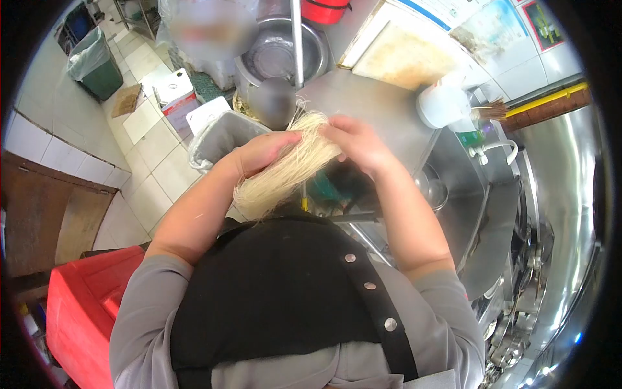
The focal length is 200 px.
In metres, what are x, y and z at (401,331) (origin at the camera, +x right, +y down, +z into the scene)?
(0.097, 0.133, 0.149)

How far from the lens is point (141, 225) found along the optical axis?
1054mm

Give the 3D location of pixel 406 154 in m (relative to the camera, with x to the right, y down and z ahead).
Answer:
(0.315, -0.138, 0.550)

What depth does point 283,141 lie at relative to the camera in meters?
0.312

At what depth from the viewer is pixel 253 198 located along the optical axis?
12.61 inches

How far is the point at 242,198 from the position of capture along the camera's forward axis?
0.307m

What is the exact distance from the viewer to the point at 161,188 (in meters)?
1.060

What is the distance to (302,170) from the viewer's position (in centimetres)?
33.1

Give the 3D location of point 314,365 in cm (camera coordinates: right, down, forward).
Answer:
(0.8, 13.0, 11.5)

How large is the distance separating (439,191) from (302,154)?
2.800ft

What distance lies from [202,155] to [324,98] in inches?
20.13

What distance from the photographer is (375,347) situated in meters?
0.139

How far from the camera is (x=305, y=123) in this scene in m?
0.327

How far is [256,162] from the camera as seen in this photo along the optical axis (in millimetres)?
312

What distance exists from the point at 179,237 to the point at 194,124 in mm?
843
